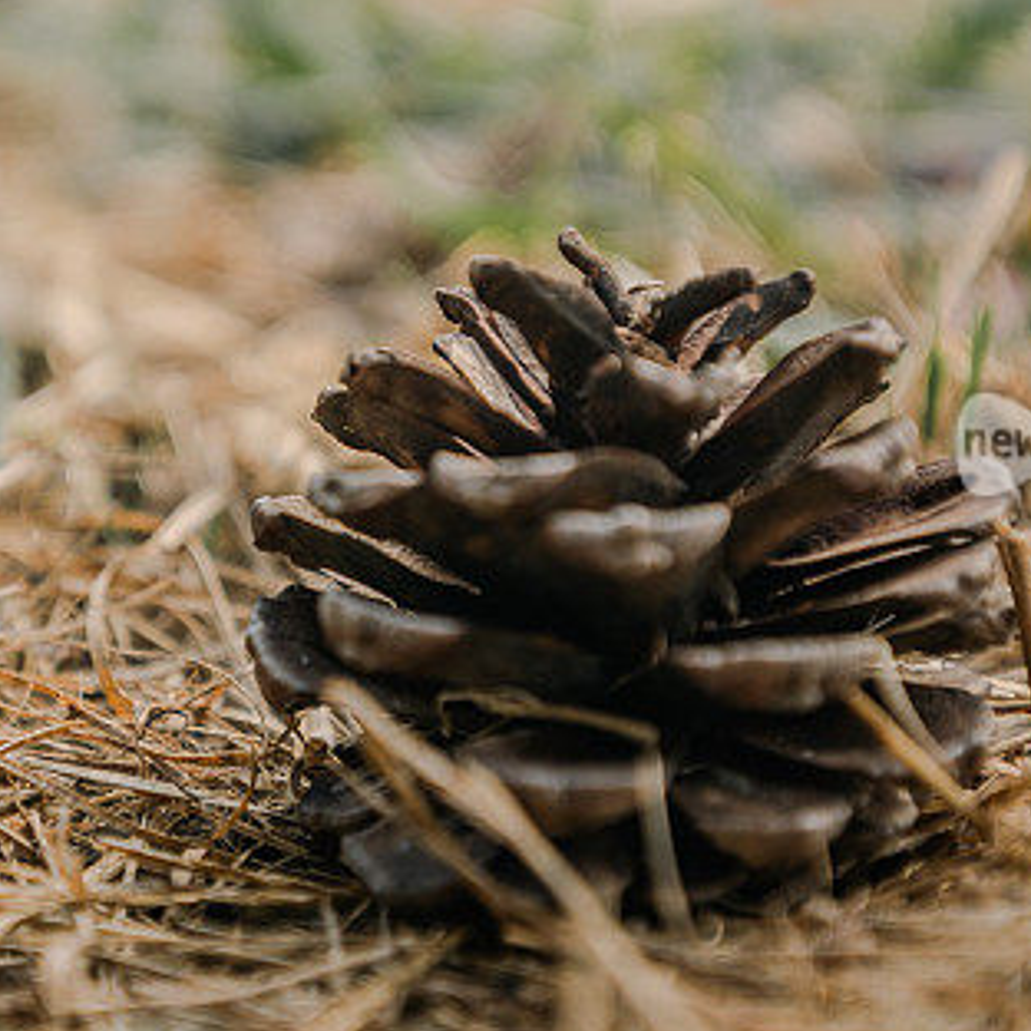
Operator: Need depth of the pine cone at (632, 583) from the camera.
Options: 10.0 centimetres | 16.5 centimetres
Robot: 16.5 centimetres
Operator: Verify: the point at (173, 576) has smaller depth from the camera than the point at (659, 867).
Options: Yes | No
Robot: No
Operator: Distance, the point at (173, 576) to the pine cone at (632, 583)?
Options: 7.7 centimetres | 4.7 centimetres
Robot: 7.7 centimetres
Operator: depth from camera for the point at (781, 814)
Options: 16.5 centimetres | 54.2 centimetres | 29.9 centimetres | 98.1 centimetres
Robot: 16.5 centimetres
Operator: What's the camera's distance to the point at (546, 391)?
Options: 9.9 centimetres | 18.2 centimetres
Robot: 18.2 centimetres
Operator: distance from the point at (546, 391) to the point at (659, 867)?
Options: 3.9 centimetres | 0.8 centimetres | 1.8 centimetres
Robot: 3.9 centimetres
